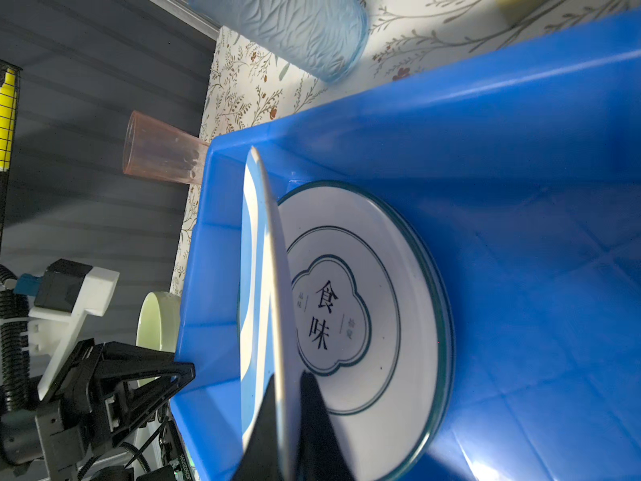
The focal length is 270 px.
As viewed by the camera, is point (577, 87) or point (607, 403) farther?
point (607, 403)

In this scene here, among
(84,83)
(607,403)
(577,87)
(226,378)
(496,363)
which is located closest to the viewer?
(577,87)

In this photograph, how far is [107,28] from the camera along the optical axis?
44.7cm

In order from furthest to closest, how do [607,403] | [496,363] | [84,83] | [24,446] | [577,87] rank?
[84,83]
[24,446]
[496,363]
[607,403]
[577,87]

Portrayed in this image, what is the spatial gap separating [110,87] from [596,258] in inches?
26.86

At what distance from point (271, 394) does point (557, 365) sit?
0.475 ft

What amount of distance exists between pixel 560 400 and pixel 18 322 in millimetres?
345

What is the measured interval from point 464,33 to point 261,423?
0.786ft

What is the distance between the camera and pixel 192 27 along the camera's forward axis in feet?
1.771

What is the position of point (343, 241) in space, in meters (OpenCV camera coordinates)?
(0.012, 0.001, 0.153)

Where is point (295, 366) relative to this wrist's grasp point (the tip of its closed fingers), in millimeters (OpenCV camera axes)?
(3, -17, -23)

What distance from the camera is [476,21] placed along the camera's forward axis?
0.606ft

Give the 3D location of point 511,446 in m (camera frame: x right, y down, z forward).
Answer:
(0.096, 0.098, 0.150)

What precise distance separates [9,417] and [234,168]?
24.6 cm

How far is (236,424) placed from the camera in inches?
9.16

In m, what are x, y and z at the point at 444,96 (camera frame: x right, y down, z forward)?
(0.041, -0.045, 0.094)

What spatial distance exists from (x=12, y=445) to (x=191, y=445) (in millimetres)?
125

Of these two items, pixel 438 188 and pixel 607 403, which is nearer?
pixel 607 403

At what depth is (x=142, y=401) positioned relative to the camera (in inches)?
9.11

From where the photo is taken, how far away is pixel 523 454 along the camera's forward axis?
146mm

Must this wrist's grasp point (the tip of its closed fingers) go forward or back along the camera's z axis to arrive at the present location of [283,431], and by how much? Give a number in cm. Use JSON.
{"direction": "back", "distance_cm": 3.0}

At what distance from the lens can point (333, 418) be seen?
5.73 inches

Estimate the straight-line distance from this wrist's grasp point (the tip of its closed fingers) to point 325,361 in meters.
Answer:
0.063

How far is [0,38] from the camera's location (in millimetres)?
364

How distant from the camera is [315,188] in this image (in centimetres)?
16.9

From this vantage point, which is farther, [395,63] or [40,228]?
[40,228]

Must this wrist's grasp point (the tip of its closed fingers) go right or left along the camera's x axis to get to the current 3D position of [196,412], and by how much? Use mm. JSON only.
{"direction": "left", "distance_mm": 102}
